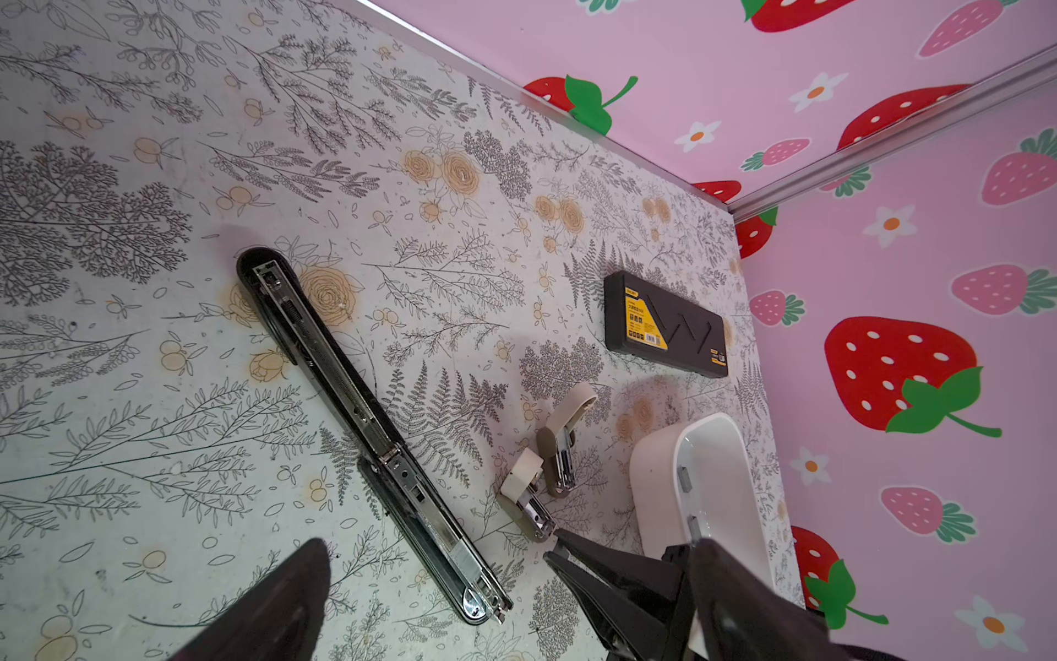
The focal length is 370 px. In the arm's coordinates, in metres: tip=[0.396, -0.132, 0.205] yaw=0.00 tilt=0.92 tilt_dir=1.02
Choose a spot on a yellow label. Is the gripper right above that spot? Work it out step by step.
Yellow label: at (644, 331)
Where the gripper would land: (344, 501)
Offset right in the picture ≈ 0.311 m
Offset up in the picture ≈ 0.159 m
Picture right, in the arm's axes = (cos(yaw), sin(yaw)) = (cos(0.00), sin(0.00)) = (1.000, 0.000)
Picture up, in the arm's axes = (-sin(yaw), cos(yaw)) = (0.000, 1.000)
Move = offset right × picture right + offset up × picture up = 0.311 × (1.000, 0.000) + 0.159 × (0.000, 1.000) = (0.311, 0.159) m
Goal = tip + move = (0.396, -0.132) + (0.311, 0.159) = (0.707, 0.027) m
Distance to move = √(0.311² + 0.159²) = 0.349 m
Lined up (within 0.02 m)? 0.349 ≥ 0.02, so no
